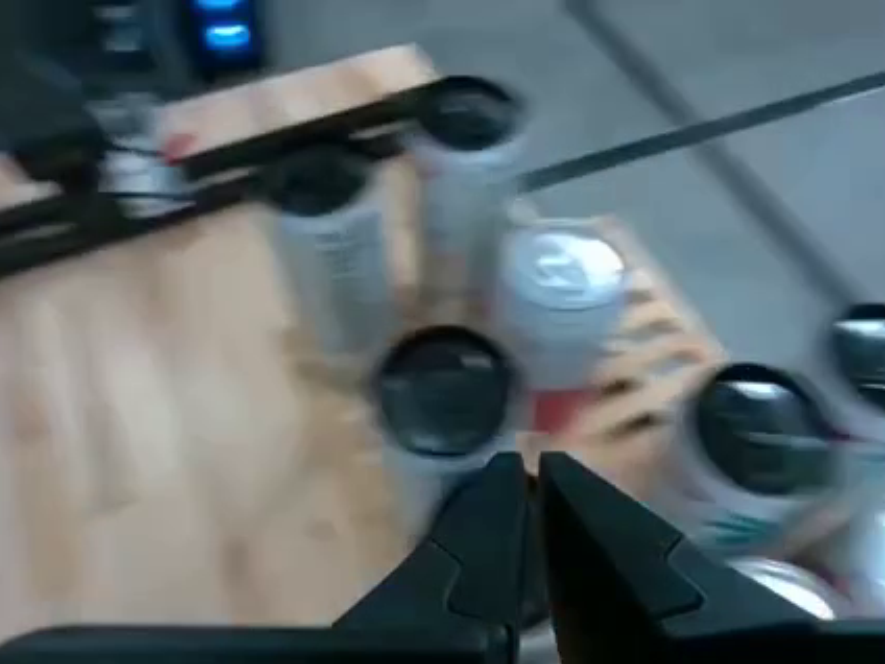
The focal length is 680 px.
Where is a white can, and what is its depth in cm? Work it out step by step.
Position in the image: (748, 472)
Endpoints: (671, 434), (830, 492)
Size in pixels = √((830 − 671)² + (492 − 434)²) = 169 px
Physical size ≈ 5.5 cm
Depth = focal length × physical size ÷ size in pixels = 680 × 5.5 ÷ 169 = 22.1 cm
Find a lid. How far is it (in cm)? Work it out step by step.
Position in the image: (443, 385)
Endpoints: (377, 374), (508, 409)
Size in pixels = √((508 − 377)² + (409 − 374)²) = 136 px
Physical size ≈ 4.9 cm
Depth = focal length × physical size ÷ size in pixels = 680 × 4.9 ÷ 136 = 24.5 cm
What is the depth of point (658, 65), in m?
2.246
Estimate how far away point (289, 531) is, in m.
0.538
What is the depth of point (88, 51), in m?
1.806
